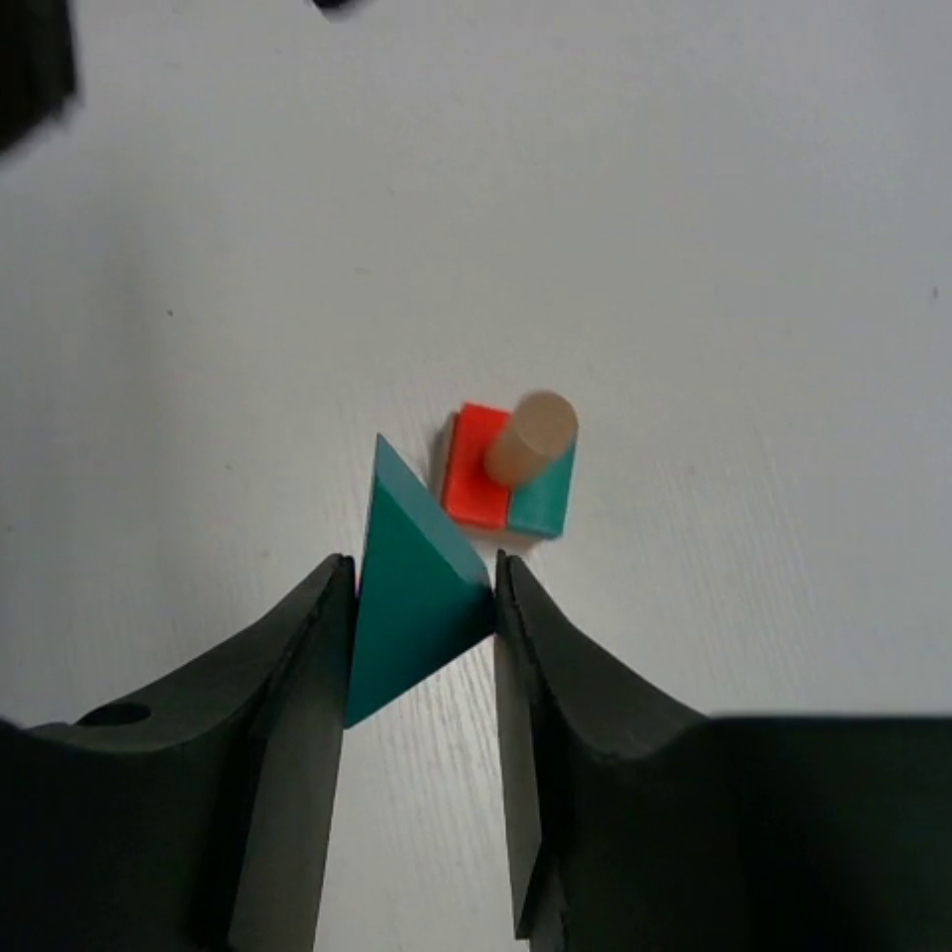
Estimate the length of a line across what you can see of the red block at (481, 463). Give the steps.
Physical span ~ 5.1 cm
Endpoints: (471, 524), (490, 409)
Span in the image = sqrt((490 - 471)**2 + (524 - 409)**2) = 117 px
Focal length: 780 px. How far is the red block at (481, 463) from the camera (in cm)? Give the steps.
Depth = focal length * physical span / span in the image = 780 * 5.1 / 117 = 34.0 cm
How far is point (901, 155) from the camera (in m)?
0.470
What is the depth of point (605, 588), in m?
0.358
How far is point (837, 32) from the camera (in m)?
0.489
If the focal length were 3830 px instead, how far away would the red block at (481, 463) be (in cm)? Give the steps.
Depth = focal length * physical span / span in the image = 3830 * 5.1 / 117 = 166.9 cm
